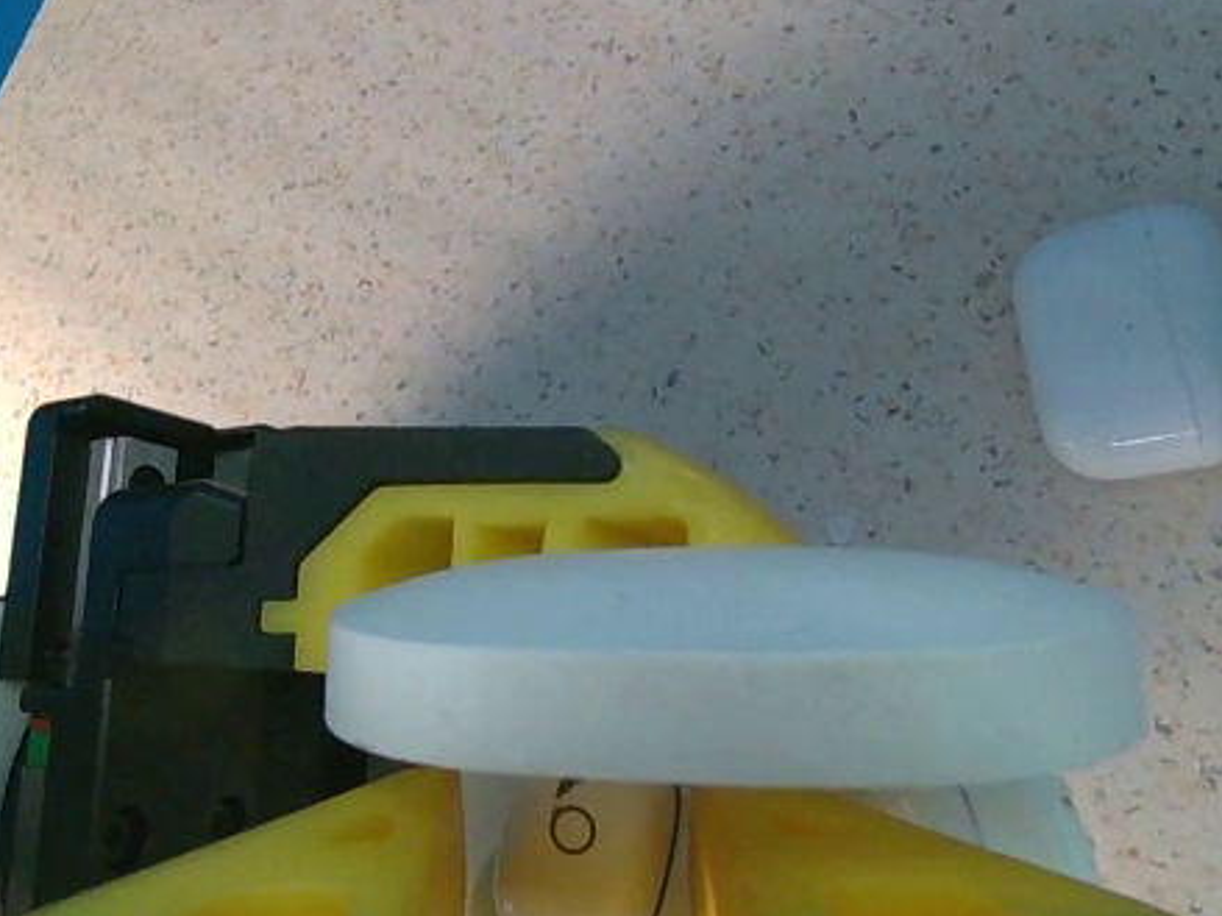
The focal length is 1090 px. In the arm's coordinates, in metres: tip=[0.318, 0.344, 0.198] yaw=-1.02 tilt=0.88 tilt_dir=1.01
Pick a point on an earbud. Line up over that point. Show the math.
Earbud: at (563, 878)
Spot straight below the gripper: (587, 824)
Error right in the picture ≈ -0.003 m
Error up in the picture ≈ -0.005 m
Picture right, in the arm's axes = (cos(yaw), sin(yaw)) = (cos(-1.02), sin(-1.02)) = (0.523, -0.852)
Picture up, in the arm's axes = (-sin(yaw), cos(yaw)) = (0.852, 0.523)
Move = error right * picture right + error up * picture up = -0.003 * (0.523, -0.852) + (-0.005) * (0.852, 0.523) = (-0.006, 0.000) m
New position = tip + move = (0.318, 0.344) + (-0.006, 0.000) = (0.312, 0.344) m
Length of the move = sqrt((-0.006)^2 + 0.000^2) = 0.006 m
Already lined up (within 0.02 m)? 0.006 < 0.02, so yes
